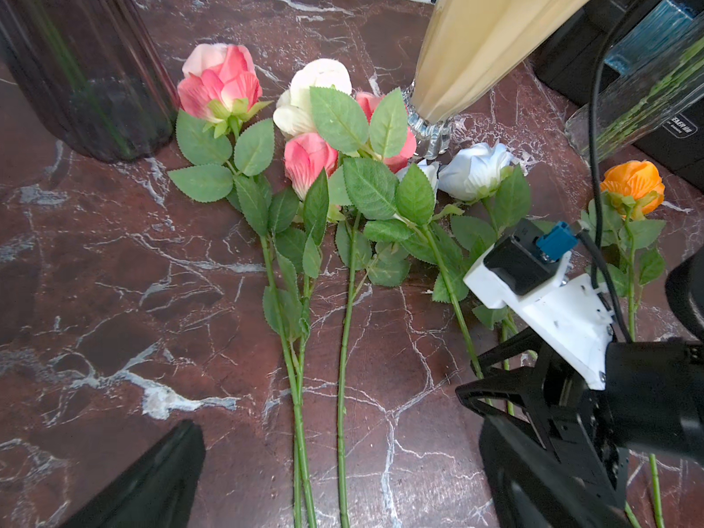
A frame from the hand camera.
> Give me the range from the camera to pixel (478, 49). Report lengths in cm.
That's 24.0 centimeters.
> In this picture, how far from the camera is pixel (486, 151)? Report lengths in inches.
Estimated at 12.4 inches.
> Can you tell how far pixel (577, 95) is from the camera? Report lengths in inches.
I'd estimate 18.7 inches.
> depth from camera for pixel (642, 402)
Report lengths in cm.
Its depth is about 16.4 centimeters.
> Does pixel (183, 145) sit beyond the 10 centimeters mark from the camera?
yep
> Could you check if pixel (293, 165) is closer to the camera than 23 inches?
yep
